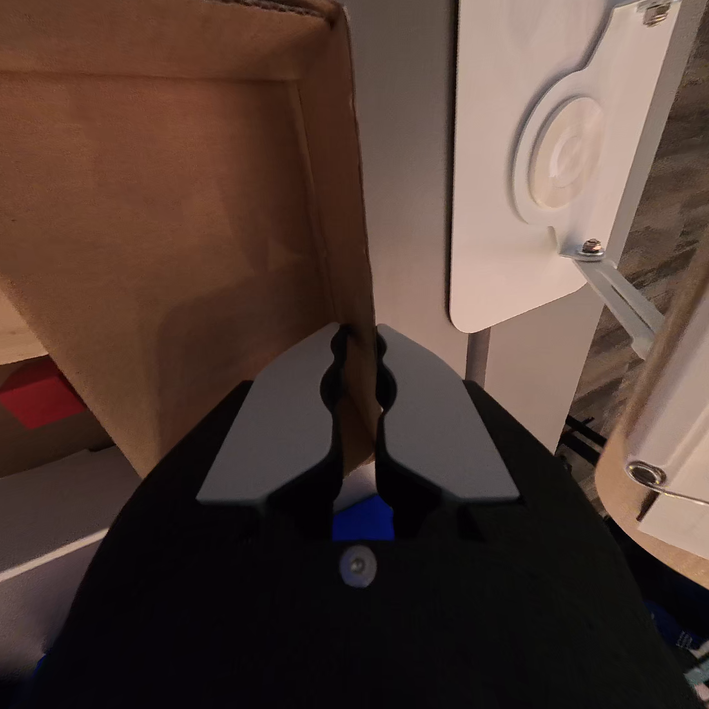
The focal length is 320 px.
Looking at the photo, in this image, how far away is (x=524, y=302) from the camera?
10.09 inches

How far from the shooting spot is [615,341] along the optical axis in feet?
6.294

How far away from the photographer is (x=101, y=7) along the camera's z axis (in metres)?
0.058

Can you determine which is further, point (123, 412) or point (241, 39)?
point (123, 412)

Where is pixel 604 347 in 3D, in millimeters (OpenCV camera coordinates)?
(1536, -48, 1895)

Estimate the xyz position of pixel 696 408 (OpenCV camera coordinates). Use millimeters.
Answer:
(110, 17, 99)

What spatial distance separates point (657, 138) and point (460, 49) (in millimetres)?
204

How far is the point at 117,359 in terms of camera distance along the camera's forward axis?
0.346ft

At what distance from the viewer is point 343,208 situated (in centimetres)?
10.3

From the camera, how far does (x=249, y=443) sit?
3.06 inches

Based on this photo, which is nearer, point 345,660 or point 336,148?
point 345,660

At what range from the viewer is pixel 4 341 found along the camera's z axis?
0.337 feet

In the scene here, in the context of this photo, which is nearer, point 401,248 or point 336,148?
point 336,148

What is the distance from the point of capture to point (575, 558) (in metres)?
0.055

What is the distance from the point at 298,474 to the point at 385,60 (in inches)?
6.97

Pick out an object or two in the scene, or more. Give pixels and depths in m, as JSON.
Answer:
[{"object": "red cube", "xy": [31, 398], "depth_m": 0.130}, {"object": "white stand plate", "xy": [536, 174], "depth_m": 0.189}, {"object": "raised brown lid", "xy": [170, 198], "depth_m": 0.096}]

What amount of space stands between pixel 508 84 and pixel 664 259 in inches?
90.92

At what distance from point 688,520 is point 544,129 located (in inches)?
8.24
